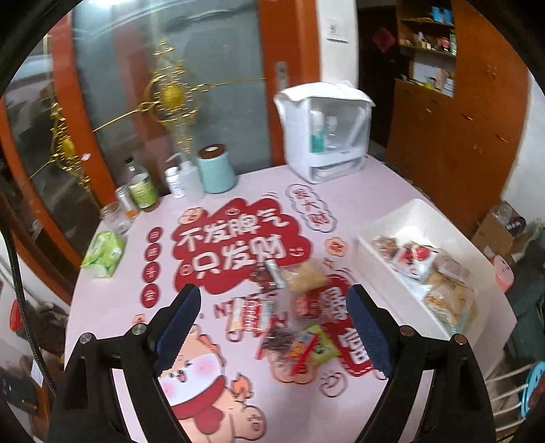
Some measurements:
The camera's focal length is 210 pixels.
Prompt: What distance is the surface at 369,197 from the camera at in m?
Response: roughly 0.58 meters

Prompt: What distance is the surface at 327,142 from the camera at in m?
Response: roughly 0.57 meters

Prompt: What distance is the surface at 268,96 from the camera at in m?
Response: roughly 0.59 meters

